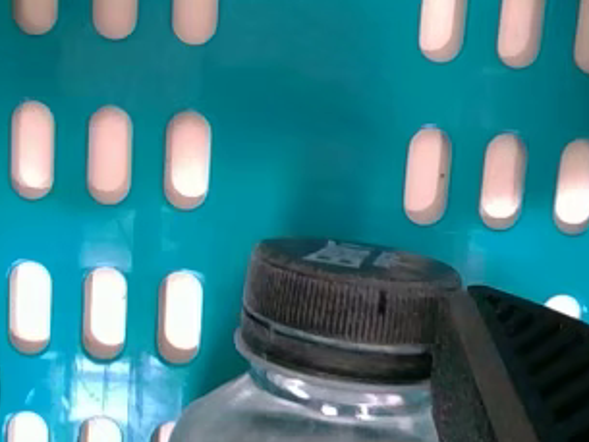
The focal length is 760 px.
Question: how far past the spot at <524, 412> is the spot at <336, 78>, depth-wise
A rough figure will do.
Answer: 8 centimetres.

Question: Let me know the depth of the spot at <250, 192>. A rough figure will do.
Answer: 17 centimetres.

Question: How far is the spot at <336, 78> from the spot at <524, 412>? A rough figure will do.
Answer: 10 centimetres.

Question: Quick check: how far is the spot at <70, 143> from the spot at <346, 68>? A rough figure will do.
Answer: 7 centimetres.

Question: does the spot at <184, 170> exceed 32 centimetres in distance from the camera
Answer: No.

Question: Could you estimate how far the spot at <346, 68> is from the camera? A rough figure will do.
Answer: 17 centimetres.

